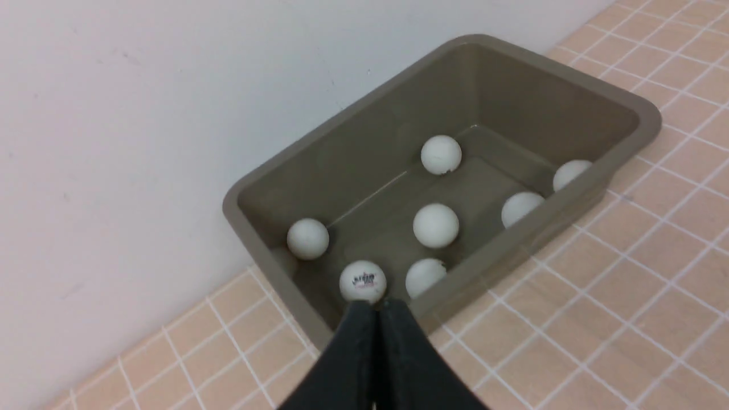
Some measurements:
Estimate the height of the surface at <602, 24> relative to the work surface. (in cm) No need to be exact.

0 cm

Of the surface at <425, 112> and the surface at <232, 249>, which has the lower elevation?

the surface at <232, 249>

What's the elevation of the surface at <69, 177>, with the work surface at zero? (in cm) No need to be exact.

17 cm

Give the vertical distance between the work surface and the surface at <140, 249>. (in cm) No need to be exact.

8 cm

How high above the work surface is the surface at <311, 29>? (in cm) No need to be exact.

17 cm

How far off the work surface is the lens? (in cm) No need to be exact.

37 cm

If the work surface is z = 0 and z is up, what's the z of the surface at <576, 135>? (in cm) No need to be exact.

4 cm

